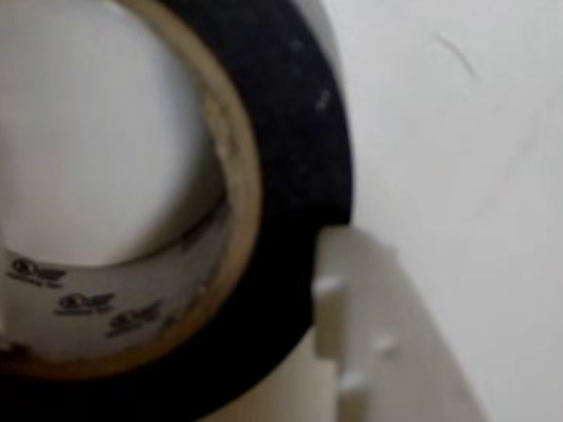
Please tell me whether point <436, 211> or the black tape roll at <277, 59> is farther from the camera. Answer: point <436, 211>
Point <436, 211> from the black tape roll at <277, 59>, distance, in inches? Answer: 3.1
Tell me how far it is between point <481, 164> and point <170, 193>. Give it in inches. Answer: 4.0
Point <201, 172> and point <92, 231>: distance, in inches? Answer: 1.7
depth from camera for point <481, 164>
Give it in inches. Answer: 5.0
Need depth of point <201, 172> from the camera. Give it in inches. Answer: 4.8
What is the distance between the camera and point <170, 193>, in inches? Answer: 4.9
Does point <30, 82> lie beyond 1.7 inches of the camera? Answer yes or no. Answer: Yes
